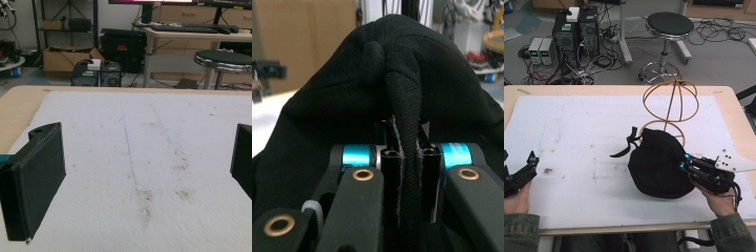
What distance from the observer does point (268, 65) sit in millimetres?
452

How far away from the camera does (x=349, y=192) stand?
0.064 meters

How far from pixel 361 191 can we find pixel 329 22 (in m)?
1.952

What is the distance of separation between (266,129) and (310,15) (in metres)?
1.521

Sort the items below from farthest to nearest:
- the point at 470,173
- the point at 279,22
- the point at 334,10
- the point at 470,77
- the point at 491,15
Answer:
the point at 491,15 → the point at 334,10 → the point at 279,22 → the point at 470,77 → the point at 470,173

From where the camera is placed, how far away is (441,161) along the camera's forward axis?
8.5 cm

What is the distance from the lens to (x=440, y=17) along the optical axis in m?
3.045

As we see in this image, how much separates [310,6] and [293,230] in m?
1.921

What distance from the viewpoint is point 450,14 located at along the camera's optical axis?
2920mm

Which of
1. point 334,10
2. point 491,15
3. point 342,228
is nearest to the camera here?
point 342,228

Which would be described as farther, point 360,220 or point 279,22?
point 279,22

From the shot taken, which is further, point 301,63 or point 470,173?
point 301,63

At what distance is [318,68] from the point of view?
1.892 metres

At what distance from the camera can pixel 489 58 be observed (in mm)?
3065

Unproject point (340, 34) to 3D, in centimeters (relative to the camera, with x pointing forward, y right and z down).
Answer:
(190.0, -28.5, -70.7)

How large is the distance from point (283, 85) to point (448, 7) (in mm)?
2119

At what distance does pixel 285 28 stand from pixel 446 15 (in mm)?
2047

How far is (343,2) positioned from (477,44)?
2.005 metres

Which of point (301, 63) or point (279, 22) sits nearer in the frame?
point (279, 22)

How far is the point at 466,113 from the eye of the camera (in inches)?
5.12

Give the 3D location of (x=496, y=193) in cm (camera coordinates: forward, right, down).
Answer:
(6.4, 3.1, 1.7)

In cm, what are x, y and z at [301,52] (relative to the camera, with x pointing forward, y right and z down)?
(178.8, -55.9, -53.4)

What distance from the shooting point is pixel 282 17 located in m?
1.649
